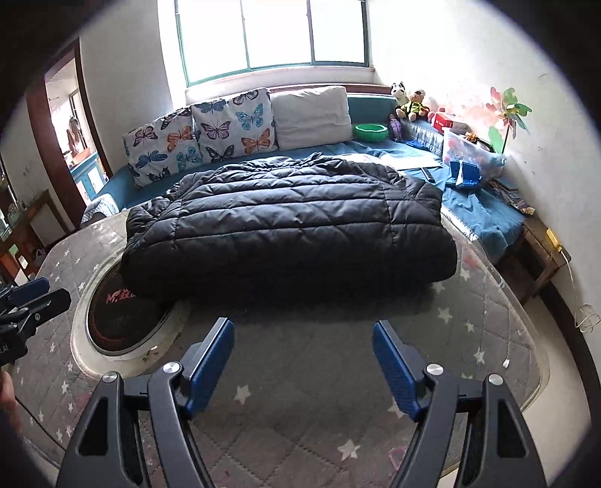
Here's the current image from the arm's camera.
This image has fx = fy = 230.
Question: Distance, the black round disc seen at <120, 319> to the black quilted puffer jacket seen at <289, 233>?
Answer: 28.6cm

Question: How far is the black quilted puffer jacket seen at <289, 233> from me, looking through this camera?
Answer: 21.4cm

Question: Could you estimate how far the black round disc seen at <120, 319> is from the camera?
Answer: 25.7cm

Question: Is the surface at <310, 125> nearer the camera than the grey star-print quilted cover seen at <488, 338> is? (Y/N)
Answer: N

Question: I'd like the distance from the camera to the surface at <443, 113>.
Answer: 118.5cm

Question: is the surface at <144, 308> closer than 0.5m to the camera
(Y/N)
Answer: Y

